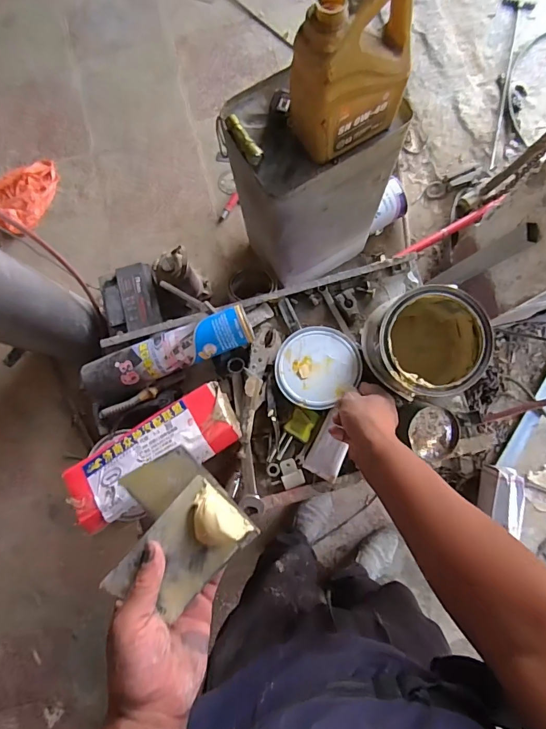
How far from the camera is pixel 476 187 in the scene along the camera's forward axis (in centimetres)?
142.7

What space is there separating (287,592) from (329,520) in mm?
605

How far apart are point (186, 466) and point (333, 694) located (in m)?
0.229

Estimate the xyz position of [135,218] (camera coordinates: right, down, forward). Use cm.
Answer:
(-50.6, -53.8, 152.9)

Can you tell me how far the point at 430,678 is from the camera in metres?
0.358

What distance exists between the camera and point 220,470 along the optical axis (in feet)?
2.250

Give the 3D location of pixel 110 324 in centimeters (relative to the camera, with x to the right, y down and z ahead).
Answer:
(-49.5, -12.4, 128.1)

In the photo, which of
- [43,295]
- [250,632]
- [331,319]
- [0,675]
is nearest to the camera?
[250,632]

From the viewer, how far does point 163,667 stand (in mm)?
359

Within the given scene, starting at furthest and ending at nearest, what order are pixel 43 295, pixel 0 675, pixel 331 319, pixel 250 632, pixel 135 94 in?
pixel 135 94 → pixel 0 675 → pixel 43 295 → pixel 331 319 → pixel 250 632

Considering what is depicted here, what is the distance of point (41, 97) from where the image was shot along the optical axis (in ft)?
5.438

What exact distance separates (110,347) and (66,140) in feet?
4.435

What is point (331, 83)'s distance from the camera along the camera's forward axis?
2.162ft

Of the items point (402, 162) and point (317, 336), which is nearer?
point (317, 336)

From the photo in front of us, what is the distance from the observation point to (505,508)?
46.79 inches

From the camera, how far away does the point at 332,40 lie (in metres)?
0.612

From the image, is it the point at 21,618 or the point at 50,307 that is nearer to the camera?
the point at 50,307

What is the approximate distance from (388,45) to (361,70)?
0.103 metres

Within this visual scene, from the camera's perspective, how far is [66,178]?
1592 millimetres

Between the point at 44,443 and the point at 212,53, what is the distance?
1603 millimetres

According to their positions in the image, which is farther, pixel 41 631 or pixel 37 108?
pixel 37 108

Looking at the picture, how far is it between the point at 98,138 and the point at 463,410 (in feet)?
5.430

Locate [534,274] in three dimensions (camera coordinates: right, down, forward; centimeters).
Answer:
(62.2, -21.4, 97.7)
